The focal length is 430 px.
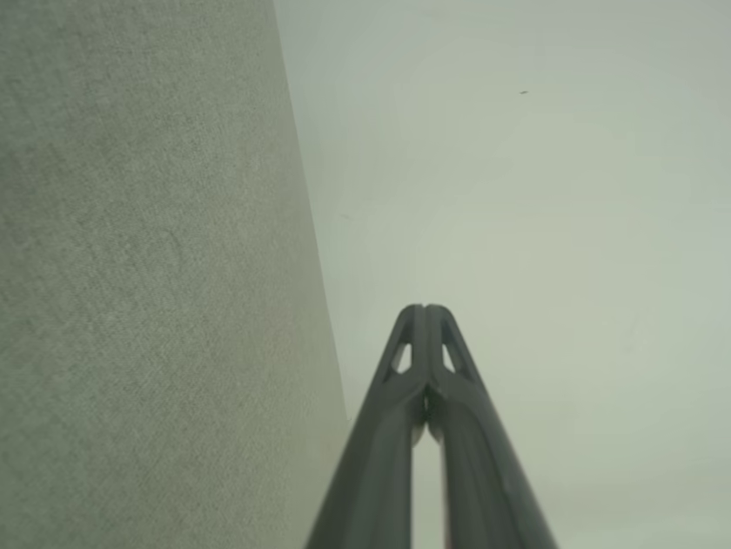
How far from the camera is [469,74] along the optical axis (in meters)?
0.50

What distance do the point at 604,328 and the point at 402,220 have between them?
395 millimetres

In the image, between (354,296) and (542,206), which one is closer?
(542,206)

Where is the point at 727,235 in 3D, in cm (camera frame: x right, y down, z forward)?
(52.8, -5.7, 55.7)

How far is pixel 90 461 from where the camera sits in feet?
0.53

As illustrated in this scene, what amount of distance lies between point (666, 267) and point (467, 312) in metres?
0.31

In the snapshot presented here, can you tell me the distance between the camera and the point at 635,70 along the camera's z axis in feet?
1.56

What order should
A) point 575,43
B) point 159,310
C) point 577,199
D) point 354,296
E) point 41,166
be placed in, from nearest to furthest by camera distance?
1. point 41,166
2. point 159,310
3. point 575,43
4. point 577,199
5. point 354,296

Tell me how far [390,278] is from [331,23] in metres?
0.36

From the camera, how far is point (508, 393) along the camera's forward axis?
0.79m

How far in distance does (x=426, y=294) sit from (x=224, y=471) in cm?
48.0

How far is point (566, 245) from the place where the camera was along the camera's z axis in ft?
2.02

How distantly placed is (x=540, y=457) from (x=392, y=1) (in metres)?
0.84

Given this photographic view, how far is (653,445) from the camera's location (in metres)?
0.77

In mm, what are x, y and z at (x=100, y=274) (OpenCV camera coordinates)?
(-96, 0, 161)

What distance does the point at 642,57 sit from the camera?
1.530 ft

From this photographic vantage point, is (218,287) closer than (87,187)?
No

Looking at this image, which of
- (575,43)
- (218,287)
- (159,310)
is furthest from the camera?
(575,43)

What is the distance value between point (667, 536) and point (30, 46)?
51.06 inches

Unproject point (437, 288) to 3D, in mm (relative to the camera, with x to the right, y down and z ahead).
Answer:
(119, 24, 685)

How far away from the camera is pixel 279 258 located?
328mm

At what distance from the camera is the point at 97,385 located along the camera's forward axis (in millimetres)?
161

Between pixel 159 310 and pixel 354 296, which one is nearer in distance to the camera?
pixel 159 310
